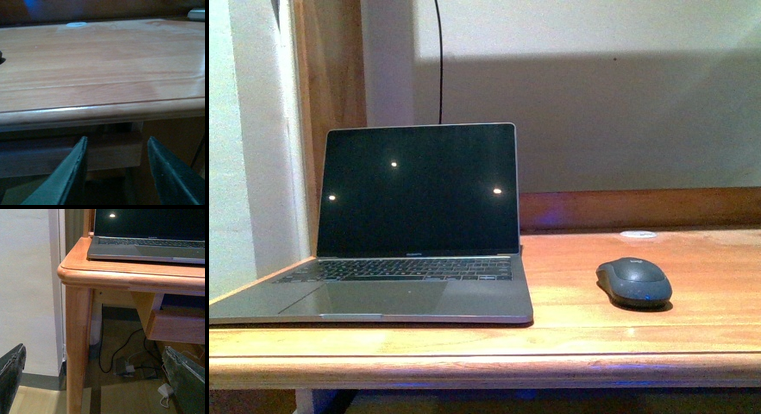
**Question:** Do I correct left or right to get aligned with the wooden drawer seen at (180, 325)?
**Answer:** right

**Question:** Looking at the image, how far left or right of the fingertips is the desk leg seen at (78, 347)? Measure in millimetres.
**Answer:** left by 9

**Question:** how far ahead along the gripper direction is the wooden drawer seen at (180, 325)
Measure in millimetres. Just the number.
**Answer:** 144

**Question:** remaining TCP advance to the desk leg seen at (78, 347)? Measure in millimetres. Just the number.
**Answer:** 188

